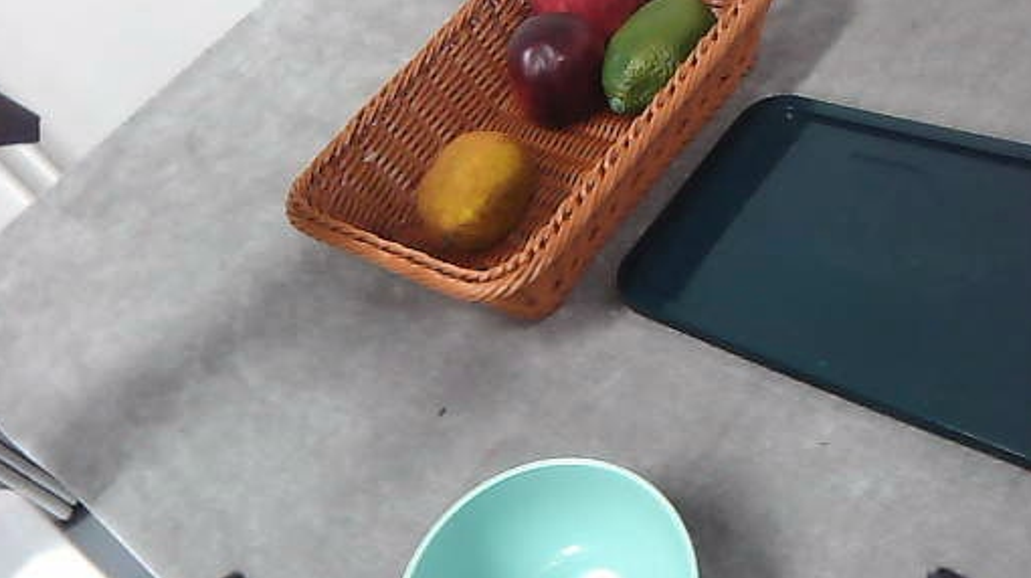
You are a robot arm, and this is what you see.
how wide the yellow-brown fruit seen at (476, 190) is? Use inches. 2.3 inches
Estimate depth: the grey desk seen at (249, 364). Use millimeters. 544 millimeters
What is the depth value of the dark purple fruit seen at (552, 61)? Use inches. 20.3 inches
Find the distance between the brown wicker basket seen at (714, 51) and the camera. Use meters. 0.476 meters
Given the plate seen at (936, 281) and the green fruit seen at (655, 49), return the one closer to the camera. the plate
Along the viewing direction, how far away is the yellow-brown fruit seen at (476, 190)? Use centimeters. 48.9 centimeters
